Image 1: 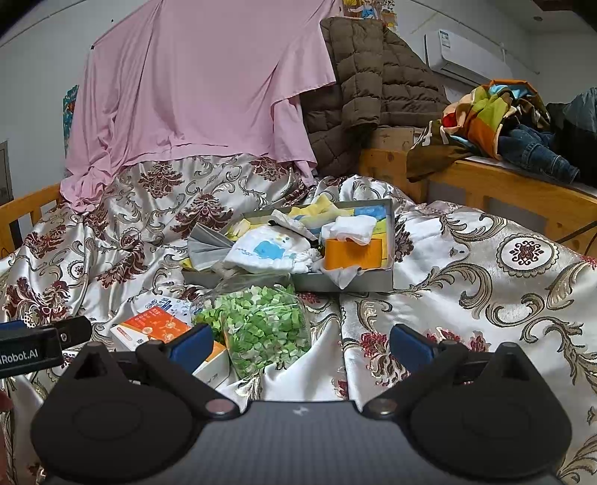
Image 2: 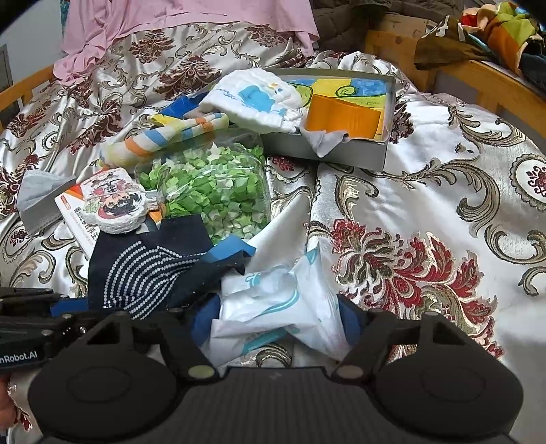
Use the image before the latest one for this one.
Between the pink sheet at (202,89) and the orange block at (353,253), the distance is 109.3 cm.
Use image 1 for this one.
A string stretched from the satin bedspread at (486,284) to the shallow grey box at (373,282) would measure 15.2 cm.
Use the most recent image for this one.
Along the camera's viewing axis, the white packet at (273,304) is 12.2 cm out.
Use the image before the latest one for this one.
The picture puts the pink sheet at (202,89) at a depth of 99.9 cm.
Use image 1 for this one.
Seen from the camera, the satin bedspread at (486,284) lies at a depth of 29.5 cm.
